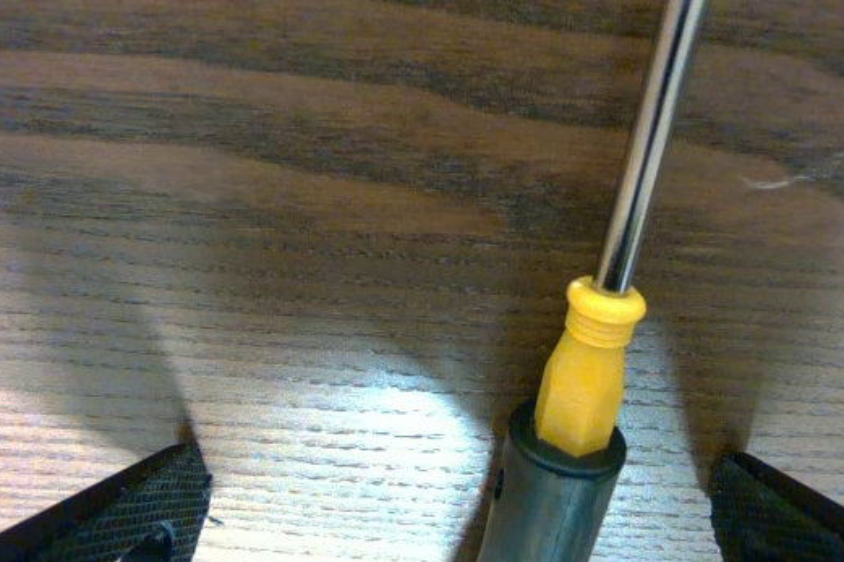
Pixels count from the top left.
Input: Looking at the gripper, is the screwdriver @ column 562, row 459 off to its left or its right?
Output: right
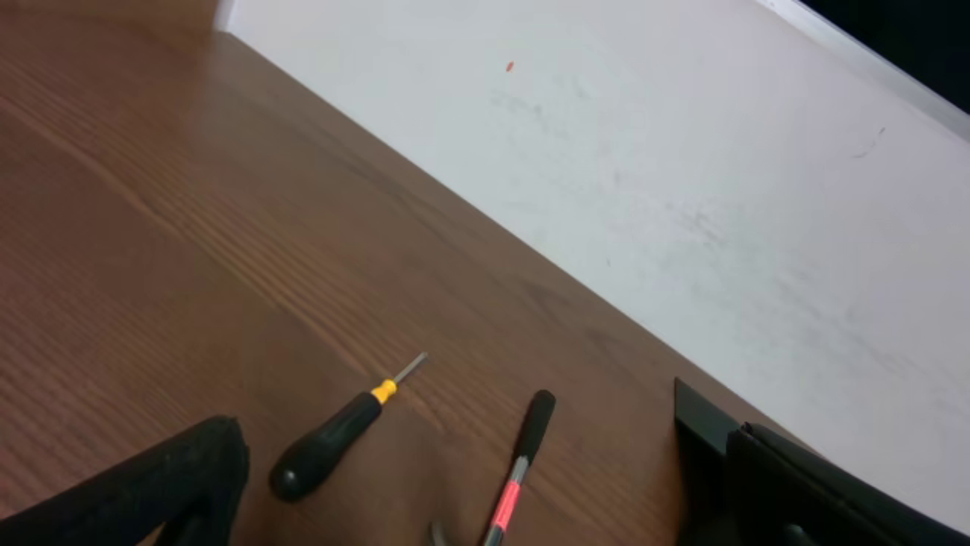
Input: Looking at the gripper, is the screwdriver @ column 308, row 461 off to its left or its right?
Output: left
